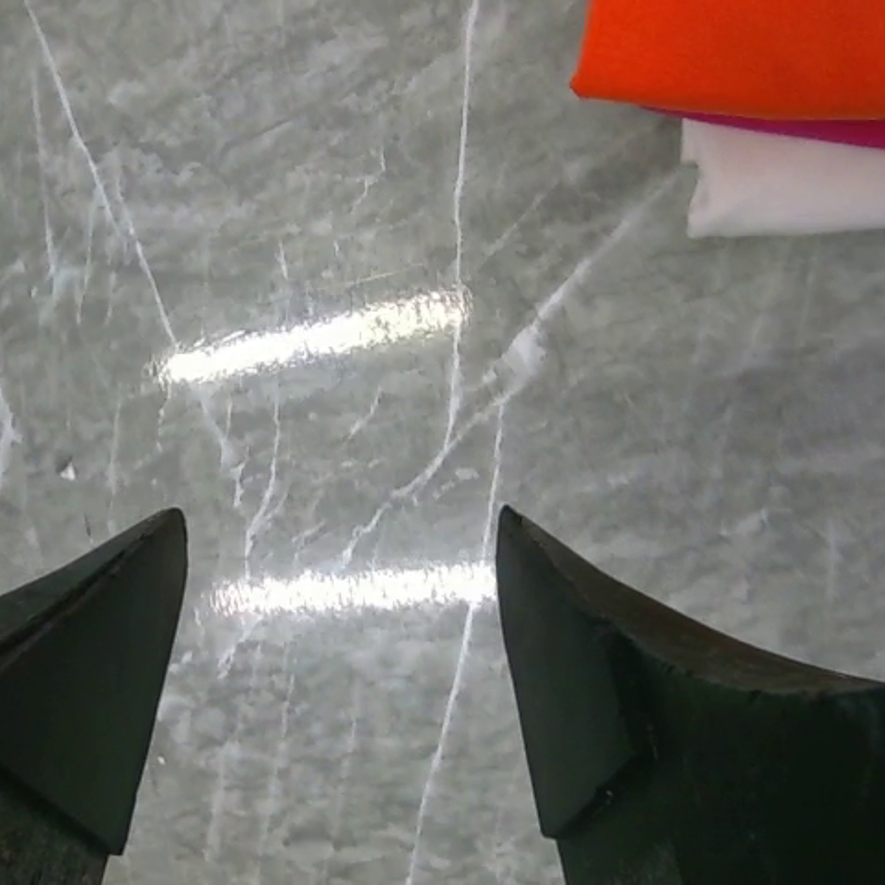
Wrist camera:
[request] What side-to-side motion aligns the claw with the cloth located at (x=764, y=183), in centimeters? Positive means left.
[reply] -12.7
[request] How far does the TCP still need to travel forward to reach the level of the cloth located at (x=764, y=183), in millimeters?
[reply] 121
